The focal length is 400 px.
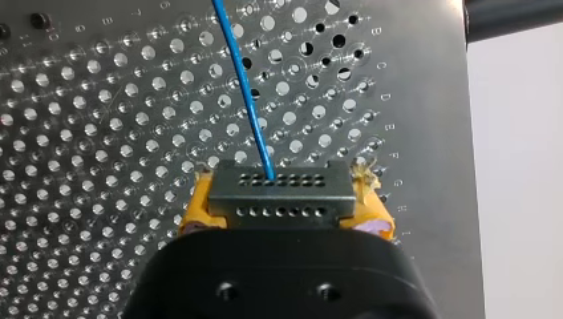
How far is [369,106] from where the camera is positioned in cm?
25.7

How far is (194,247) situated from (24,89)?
0.26 m

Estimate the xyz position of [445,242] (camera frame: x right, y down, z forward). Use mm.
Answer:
(119, 57, 288)

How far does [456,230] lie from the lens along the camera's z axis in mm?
284

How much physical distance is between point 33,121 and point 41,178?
1.78 inches

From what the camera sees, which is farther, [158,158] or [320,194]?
[158,158]

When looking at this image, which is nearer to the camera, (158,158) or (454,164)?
(454,164)

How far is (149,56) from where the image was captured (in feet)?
0.85

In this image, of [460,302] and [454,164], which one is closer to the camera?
[454,164]

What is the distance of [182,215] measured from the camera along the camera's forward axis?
303mm

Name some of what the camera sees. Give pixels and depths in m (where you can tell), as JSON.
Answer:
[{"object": "blue cable", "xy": [244, 93]}, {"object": "connector", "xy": [279, 190], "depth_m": 0.128}, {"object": "table", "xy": [85, 133], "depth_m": 0.286}]

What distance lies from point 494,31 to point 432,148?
88mm

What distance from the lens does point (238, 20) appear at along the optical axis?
24.6 cm

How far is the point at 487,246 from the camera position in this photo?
31.9cm

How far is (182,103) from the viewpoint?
0.27 metres

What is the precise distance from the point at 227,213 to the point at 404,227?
19.3 centimetres

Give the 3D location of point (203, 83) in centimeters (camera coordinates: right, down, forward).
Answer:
(-5.0, -5.3, 26.3)

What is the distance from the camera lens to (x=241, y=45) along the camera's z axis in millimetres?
251
